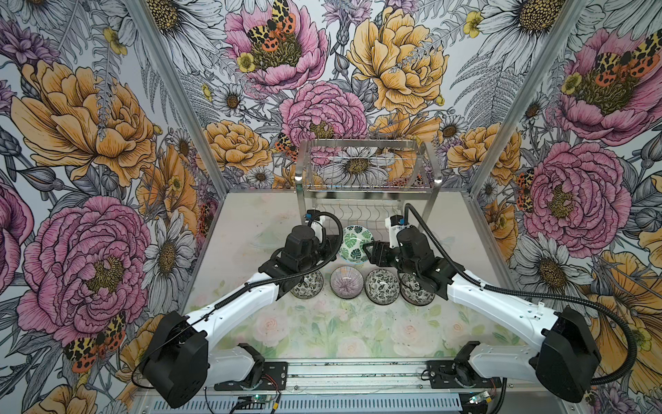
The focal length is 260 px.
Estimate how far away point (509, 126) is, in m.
0.995
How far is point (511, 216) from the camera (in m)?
1.019
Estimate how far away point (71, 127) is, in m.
0.551
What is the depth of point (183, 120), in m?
0.939
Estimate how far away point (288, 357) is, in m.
0.788
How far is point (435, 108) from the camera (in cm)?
97.3
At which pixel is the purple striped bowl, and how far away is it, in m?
(346, 282), 0.913 m
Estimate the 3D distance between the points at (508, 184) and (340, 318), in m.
0.835
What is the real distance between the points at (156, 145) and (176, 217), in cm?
24.1
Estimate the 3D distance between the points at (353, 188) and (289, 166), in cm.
32.2
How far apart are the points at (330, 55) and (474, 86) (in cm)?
51.3
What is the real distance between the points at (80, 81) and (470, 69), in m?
1.060
